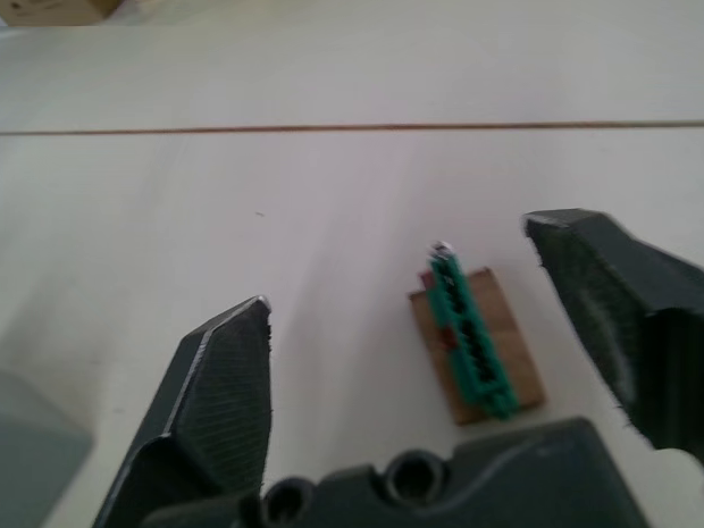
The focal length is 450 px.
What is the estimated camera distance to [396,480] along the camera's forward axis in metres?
0.061

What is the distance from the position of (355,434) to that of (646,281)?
79 mm

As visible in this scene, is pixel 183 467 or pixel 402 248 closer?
pixel 183 467

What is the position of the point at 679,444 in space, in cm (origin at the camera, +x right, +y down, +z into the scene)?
(4.7, 2.6, 6.3)

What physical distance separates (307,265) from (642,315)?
0.109 metres

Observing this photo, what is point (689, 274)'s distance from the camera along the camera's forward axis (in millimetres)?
64

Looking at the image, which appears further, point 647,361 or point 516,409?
point 516,409

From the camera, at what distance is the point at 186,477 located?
67 mm

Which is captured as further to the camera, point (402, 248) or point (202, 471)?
point (402, 248)

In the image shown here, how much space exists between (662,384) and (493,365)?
0.043 meters

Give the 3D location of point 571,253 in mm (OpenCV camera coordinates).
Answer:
(40, -2, 80)

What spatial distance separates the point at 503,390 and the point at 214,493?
0.215 ft

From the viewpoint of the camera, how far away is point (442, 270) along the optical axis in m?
0.120

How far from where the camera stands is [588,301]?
76 mm

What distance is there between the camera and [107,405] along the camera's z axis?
15.0 cm

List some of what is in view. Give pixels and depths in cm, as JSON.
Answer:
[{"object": "green terminal block", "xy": [472, 349], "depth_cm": 10.8}]

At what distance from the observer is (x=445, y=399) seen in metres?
0.119

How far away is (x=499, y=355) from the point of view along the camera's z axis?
4.38 inches
